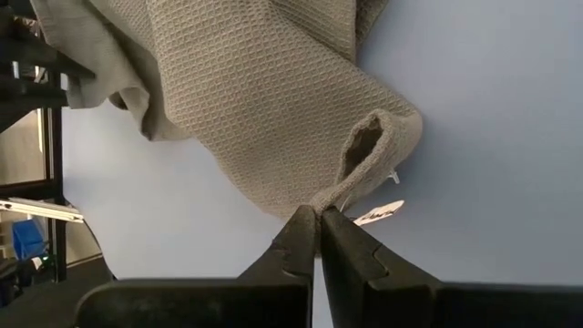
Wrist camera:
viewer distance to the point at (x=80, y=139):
52.7 cm
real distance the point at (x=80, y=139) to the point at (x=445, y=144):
59.2 cm
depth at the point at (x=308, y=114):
16.3 cm
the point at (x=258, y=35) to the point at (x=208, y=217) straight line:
21.0 cm
